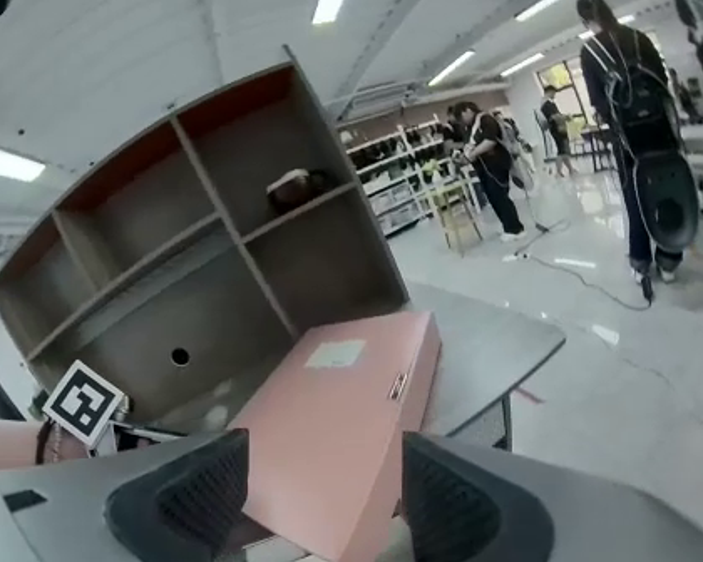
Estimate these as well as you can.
> How far is point x=412, y=377 from me, looking through this camera?
0.26 metres.
> How far is point x=466, y=228 from me, looking through this camera?
3.55 metres.
> How far is point x=377, y=325 from me, looking through this camera?
0.39 metres.
> How far is point x=114, y=164 from me, looking through this camera?
0.36 metres.
> How far is point x=390, y=127 from me, looking through this camera?
4.96 metres.
